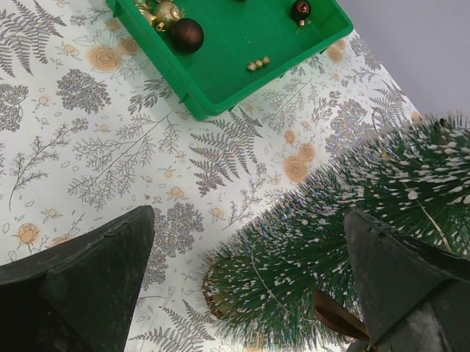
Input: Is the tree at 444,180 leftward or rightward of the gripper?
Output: right
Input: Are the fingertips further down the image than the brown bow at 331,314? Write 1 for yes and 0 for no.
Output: 0
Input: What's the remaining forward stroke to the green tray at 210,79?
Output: 0.351 meters
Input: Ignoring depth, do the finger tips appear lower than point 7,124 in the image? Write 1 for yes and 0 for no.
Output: 1
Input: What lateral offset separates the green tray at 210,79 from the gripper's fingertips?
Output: 0.061 meters left
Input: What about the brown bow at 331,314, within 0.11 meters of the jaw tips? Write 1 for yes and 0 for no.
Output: 1
